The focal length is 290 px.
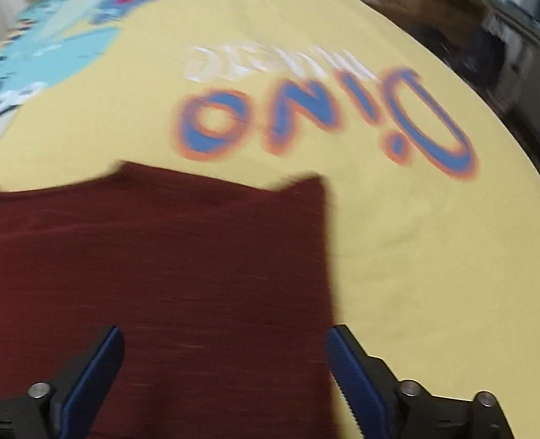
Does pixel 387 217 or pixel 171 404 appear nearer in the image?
pixel 171 404

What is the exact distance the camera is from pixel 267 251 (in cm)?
18.8

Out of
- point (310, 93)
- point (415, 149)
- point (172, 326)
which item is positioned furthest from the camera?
point (310, 93)

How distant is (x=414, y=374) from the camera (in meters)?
0.17

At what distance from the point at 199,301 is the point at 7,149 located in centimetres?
33.9

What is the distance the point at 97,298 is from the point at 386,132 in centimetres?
30.6

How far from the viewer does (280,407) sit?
0.464ft

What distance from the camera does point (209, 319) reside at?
0.17 meters

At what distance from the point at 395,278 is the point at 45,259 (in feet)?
0.87

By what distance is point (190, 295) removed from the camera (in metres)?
0.17

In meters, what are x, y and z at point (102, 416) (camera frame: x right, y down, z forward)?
(-0.098, 0.119, 0.126)

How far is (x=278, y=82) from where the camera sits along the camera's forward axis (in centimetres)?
32.0

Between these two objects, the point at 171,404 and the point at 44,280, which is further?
the point at 44,280

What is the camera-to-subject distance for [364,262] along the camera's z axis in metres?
0.21

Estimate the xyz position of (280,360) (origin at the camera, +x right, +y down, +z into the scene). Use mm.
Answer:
(8, 80, 155)

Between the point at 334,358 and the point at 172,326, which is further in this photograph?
the point at 172,326

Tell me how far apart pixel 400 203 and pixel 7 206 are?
364 mm

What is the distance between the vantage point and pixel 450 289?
201 mm

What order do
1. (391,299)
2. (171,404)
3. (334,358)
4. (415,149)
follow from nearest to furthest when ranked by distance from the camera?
(334,358), (171,404), (391,299), (415,149)

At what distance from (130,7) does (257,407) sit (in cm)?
92.3

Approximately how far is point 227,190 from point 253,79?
0.614 feet

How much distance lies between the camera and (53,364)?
13.8 cm

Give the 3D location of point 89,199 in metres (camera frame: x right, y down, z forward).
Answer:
(-0.148, -0.020, 0.211)
